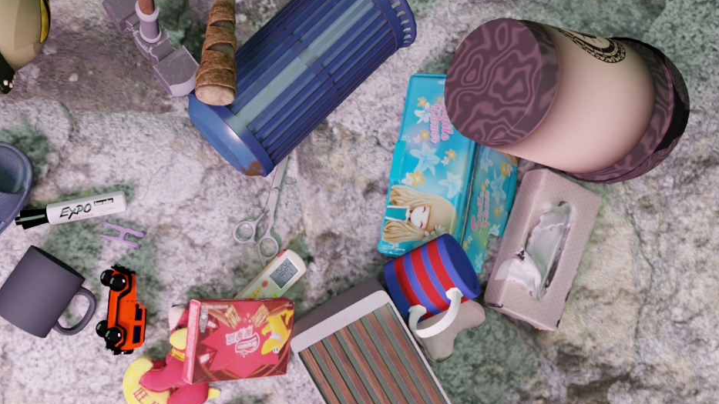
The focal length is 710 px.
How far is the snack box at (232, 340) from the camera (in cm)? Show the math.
Opposite edges: (185, 339), (291, 339)
Real span ≈ 11.8 cm
Span in the image = 291 - 185 = 106 px
Depth = focal length * real span / span in the image = 710 * 11.8 / 106 = 79.0 cm
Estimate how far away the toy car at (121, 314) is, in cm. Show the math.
Opposite edges: (123, 266), (115, 354)
Real span ≈ 10.0 cm
Span in the image = sqrt((123 - 115)^2 + (354 - 266)^2) = 88 px
Depth = focal length * real span / span in the image = 710 * 10.0 / 88 = 80.7 cm
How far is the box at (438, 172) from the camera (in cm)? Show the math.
Opposite edges: (431, 74), (395, 257)
Real span ≈ 22.4 cm
Span in the image = sqrt((431 - 395)^2 + (257 - 74)^2) = 187 px
Depth = focal length * real span / span in the image = 710 * 22.4 / 187 = 85.0 cm
